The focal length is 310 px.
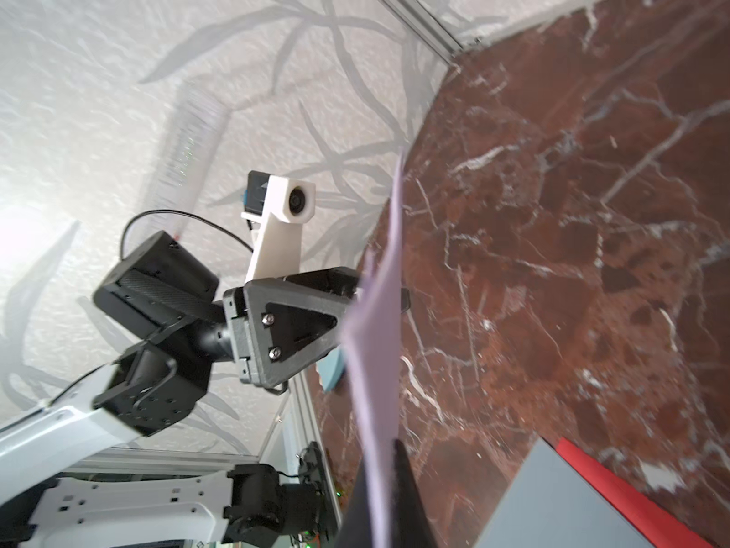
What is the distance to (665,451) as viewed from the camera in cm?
18.8

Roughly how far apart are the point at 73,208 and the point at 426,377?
2.044 feet

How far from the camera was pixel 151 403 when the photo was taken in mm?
277

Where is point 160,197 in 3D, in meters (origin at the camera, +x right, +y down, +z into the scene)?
(-0.363, -0.128, 0.571)

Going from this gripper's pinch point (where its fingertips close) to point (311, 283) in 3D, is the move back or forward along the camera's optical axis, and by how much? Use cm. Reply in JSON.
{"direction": "forward", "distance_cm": 16.0}

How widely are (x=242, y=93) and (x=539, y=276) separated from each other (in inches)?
21.86

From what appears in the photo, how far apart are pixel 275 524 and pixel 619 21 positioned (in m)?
0.71

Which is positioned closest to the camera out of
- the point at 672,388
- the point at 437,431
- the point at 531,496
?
the point at 672,388

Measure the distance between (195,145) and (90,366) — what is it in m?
0.45

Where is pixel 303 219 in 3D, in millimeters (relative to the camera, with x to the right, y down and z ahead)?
(-48, -40, 246)

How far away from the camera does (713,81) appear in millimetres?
225

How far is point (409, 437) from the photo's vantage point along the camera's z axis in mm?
389

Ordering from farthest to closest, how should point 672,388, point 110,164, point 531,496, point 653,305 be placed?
point 110,164 → point 531,496 → point 653,305 → point 672,388

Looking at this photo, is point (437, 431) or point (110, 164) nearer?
point (437, 431)

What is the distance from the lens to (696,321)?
194 millimetres

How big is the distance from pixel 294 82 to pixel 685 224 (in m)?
0.59

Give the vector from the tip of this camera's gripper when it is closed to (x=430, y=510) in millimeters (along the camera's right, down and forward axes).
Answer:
(66, 187, 232)

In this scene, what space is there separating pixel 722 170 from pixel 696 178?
0.01m

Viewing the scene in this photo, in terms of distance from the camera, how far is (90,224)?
21.76 inches

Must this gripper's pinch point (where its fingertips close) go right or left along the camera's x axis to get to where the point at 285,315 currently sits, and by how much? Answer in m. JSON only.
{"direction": "left", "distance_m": 0.058}

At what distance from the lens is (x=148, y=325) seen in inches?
10.52

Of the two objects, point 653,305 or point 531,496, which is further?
point 531,496

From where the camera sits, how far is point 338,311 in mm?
187

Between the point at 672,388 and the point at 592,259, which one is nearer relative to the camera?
the point at 672,388

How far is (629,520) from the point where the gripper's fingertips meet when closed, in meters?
0.22

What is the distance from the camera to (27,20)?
1.485 ft

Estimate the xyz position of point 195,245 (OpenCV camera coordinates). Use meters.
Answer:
(-0.328, -0.051, 0.618)
